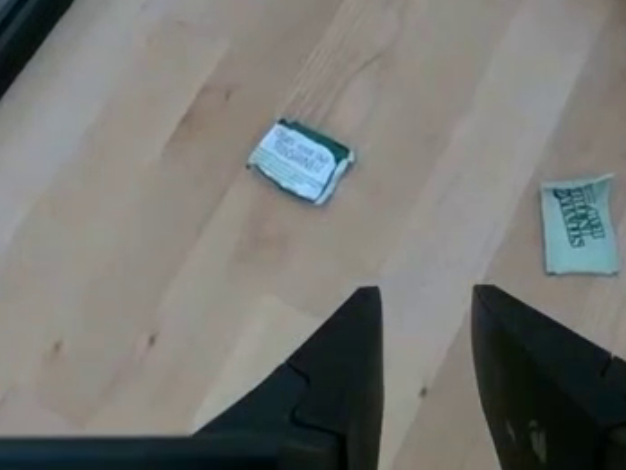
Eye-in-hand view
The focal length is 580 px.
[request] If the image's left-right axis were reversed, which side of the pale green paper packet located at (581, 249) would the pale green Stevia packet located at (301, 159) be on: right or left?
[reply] right
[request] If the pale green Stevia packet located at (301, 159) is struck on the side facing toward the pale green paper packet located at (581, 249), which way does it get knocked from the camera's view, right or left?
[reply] left
